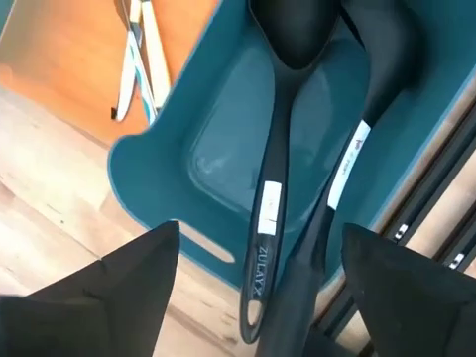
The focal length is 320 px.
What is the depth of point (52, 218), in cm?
38.7
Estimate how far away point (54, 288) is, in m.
0.061
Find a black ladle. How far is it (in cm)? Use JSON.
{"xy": [295, 21], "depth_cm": 29.0}
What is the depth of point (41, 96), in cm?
37.2
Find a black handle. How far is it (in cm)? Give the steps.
Pixel: (267, 216)
Opposite edges: (252, 211), (284, 215)
Span in the image = √((284 − 252)² + (215 − 211)²) = 32 px
True span ≈ 2.3 cm
Depth = focal length × true span / span in the image = 320 × 2.3 / 32 = 23.0 cm
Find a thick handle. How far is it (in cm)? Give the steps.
Pixel: (291, 311)
Opposite edges: (269, 305), (312, 318)
Span in the image = √((312 − 269)² + (318 − 305)²) = 45 px
True span ≈ 2.8 cm
Depth = focal length × true span / span in the image = 320 × 2.8 / 45 = 19.9 cm
